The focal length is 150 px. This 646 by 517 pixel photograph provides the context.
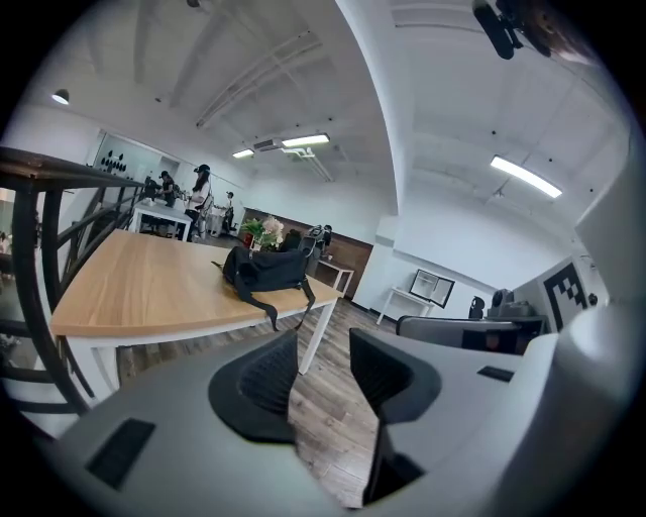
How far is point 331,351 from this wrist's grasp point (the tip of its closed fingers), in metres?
1.636

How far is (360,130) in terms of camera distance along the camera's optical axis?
239.0 centimetres

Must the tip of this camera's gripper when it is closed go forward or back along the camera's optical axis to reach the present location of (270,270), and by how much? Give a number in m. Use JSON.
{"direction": "forward", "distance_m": 0.517}

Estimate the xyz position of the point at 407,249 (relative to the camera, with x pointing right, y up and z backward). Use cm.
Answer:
(168.8, 13.5, -284.6)

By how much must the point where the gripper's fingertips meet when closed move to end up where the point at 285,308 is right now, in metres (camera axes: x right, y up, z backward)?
(-0.151, -0.141, -0.434)

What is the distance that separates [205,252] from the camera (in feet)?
2.420

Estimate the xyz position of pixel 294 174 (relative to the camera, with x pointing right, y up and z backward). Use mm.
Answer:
(-935, 2636, -4474)

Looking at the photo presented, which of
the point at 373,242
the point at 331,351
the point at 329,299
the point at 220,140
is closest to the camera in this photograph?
the point at 329,299

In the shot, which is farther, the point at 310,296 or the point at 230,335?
the point at 230,335

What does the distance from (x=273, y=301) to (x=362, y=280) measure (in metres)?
2.882

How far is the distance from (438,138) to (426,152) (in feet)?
1.386

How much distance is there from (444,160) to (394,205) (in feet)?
4.516

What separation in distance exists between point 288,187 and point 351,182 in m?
2.074

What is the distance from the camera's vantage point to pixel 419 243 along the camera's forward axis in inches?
108.17

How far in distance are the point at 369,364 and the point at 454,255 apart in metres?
3.454

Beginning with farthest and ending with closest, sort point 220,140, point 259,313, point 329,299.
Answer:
1. point 220,140
2. point 329,299
3. point 259,313

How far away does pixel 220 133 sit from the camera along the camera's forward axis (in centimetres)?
367.0

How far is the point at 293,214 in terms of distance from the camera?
4.340 meters

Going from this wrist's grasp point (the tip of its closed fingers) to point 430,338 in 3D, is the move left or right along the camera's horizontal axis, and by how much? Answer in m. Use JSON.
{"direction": "right", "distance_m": 0.079}

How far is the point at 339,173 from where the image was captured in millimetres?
3801

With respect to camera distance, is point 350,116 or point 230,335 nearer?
point 230,335

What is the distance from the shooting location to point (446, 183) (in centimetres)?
248.7

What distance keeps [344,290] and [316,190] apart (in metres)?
2.804

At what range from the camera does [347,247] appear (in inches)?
141.27

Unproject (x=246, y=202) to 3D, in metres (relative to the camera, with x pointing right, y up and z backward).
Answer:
(-3.012, 2.131, -5.434)

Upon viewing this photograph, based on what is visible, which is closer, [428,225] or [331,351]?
[331,351]

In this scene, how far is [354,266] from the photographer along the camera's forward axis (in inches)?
136.88
